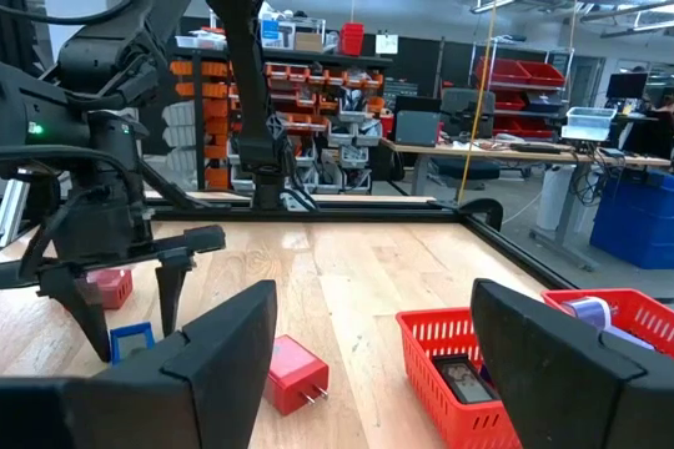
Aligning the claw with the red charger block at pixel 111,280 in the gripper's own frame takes 25.2 cm to the left and 15.2 cm down.
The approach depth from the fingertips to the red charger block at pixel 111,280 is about 29.0 cm.
